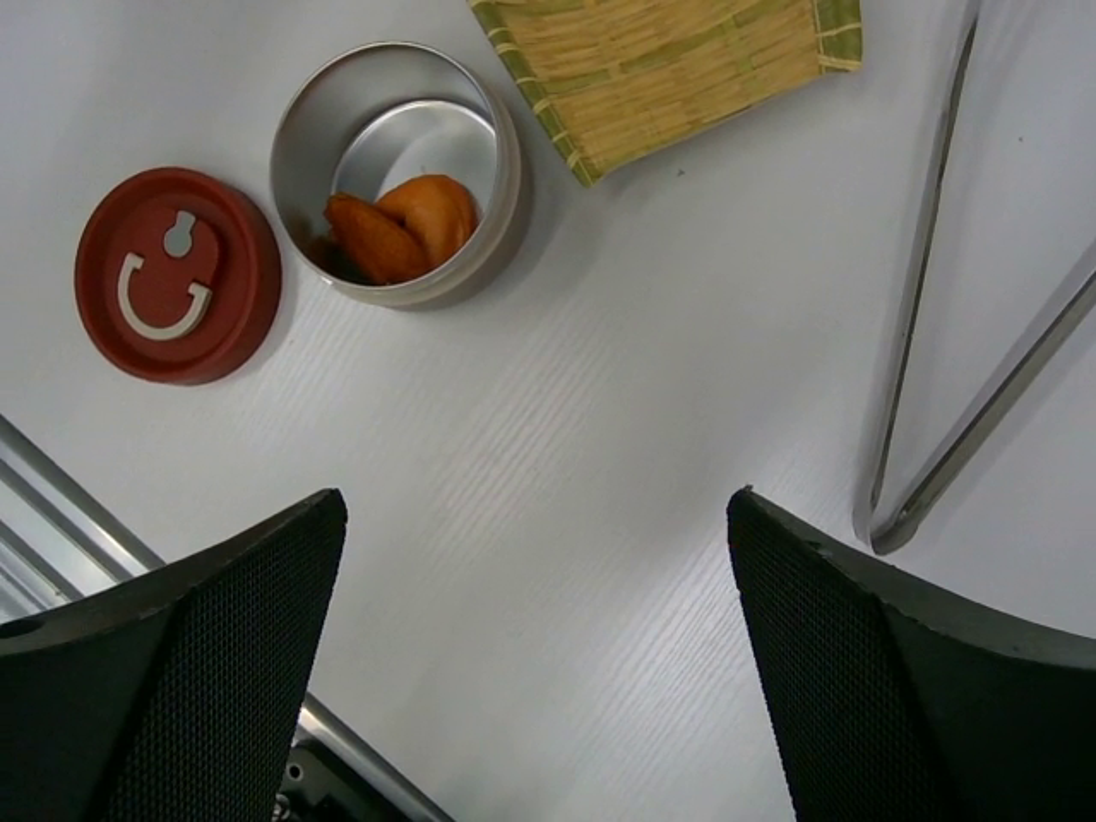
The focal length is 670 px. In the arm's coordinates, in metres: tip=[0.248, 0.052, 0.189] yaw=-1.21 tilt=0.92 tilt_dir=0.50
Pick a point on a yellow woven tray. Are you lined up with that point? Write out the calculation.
Yellow woven tray: at (668, 69)
Going straight down, the gripper lands at: (602, 469)
Gap right in the image ≈ 0.032 m
Gap up in the image ≈ 0.180 m
Image right, in the arm's axes = (cos(yaw), sin(yaw)) = (cos(-1.21), sin(-1.21)) = (0.353, -0.936)
Image up, in the arm's axes = (-sin(yaw), cos(yaw)) = (0.936, 0.353)
Move = gap right × image right + gap up × image up = 0.032 × (0.353, -0.936) + 0.180 × (0.936, 0.353) = (0.180, 0.034) m
Target = tip + move = (0.248, 0.052) + (0.180, 0.034) = (0.428, 0.086) m
Length of the move = √(0.180² + 0.034²) = 0.183 m
Lined up (within 0.02 m)? 0.183 ≥ 0.02, so no
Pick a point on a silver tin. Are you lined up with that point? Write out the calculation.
Silver tin: at (509, 180)
Going straight down, the gripper lands at: (602, 469)
Gap right in the image ≈ -0.035 m
Gap up in the image ≈ 0.124 m
Image right, in the arm's axes = (cos(yaw), sin(yaw)) = (cos(-1.21), sin(-1.21)) = (0.353, -0.936)
Image up, in the arm's axes = (-sin(yaw), cos(yaw)) = (0.936, 0.353)
Move = gap right × image right + gap up × image up = -0.035 × (0.353, -0.936) + 0.124 × (0.936, 0.353) = (0.104, 0.077) m
Target = tip + move = (0.248, 0.052) + (0.104, 0.077) = (0.352, 0.129) m
Length of the move = √(0.104² + 0.077²) = 0.129 m
Lined up (within 0.02 m)? 0.129 ≥ 0.02, so no
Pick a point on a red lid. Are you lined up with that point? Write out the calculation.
Red lid: at (177, 274)
Going straight down, the gripper lands at: (602, 469)
Gap right in the image ≈ -0.224 m
Gap up in the image ≈ 0.101 m
Image right, in the arm's axes = (cos(yaw), sin(yaw)) = (cos(-1.21), sin(-1.21)) = (0.353, -0.936)
Image up, in the arm's axes = (-sin(yaw), cos(yaw)) = (0.936, 0.353)
Move = gap right × image right + gap up × image up = -0.224 × (0.353, -0.936) + 0.101 × (0.936, 0.353) = (0.015, 0.245) m
Target = tip + move = (0.248, 0.052) + (0.015, 0.245) = (0.263, 0.297) m
Length of the move = √(0.015² + 0.245²) = 0.245 m
Lined up (within 0.02 m)? 0.245 ≥ 0.02, so no
